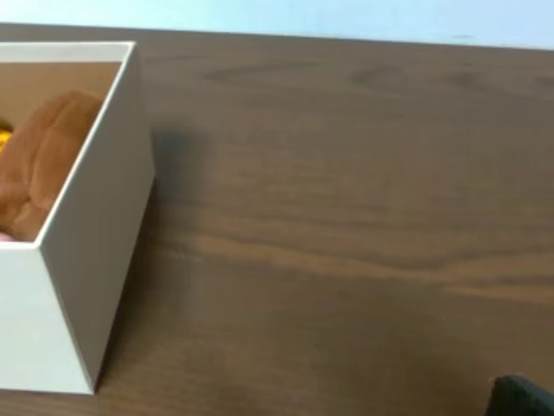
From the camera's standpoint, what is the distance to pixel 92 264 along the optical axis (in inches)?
10.08

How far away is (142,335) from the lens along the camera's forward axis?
0.291 meters

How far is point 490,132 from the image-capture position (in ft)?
1.494

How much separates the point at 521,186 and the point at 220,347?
0.248 metres

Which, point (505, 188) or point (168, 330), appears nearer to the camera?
point (168, 330)

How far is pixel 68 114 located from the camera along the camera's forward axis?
29.4 cm

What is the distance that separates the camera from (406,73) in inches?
21.01

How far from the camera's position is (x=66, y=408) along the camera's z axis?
25.5 cm

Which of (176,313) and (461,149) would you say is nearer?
(176,313)

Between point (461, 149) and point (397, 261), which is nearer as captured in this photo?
point (397, 261)

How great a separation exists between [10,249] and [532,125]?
1.366ft

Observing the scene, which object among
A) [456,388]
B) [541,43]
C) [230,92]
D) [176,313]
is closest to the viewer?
[456,388]

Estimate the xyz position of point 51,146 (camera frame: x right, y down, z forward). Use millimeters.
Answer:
(-119, -33, 279)

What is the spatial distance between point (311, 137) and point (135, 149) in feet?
0.518

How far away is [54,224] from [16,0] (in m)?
0.511

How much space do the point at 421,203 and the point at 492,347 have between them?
11.8cm

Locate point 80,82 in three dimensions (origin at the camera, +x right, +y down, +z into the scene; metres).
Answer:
(-0.126, -0.080, 0.339)

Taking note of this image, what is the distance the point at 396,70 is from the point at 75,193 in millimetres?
389

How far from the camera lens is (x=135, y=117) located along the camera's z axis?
1.108 feet

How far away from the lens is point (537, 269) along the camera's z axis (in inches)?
13.33

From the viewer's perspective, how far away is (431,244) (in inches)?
13.89

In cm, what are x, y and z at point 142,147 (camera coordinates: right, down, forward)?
(-9.0, -4.0, 36.0)

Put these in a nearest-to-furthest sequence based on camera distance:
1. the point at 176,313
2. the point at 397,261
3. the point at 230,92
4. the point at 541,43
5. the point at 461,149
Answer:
the point at 176,313 → the point at 397,261 → the point at 461,149 → the point at 230,92 → the point at 541,43
